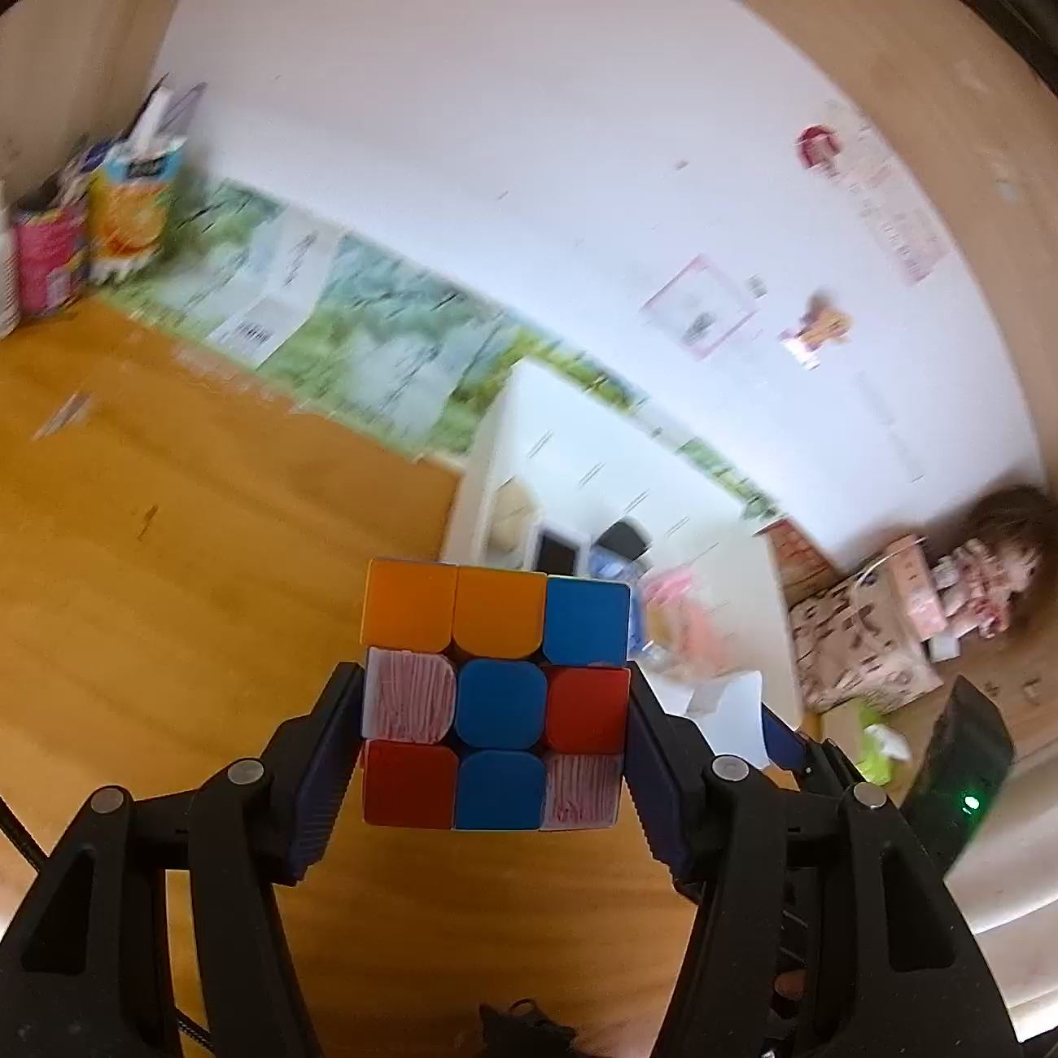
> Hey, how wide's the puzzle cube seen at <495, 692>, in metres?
approximately 0.017 m
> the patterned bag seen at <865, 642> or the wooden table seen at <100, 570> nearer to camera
the wooden table
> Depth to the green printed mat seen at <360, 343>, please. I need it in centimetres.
approximately 42.4 cm
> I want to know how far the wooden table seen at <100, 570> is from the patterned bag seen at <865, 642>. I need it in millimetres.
approximately 706 mm
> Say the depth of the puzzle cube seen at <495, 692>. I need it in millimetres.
approximately 92 mm
